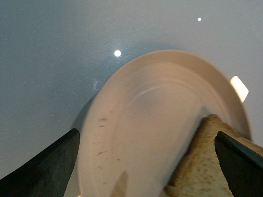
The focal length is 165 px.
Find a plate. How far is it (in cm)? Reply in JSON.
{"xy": [139, 123], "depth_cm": 18.3}
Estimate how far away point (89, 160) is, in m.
0.152
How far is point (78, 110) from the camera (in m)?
0.174
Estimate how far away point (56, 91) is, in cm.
17.1
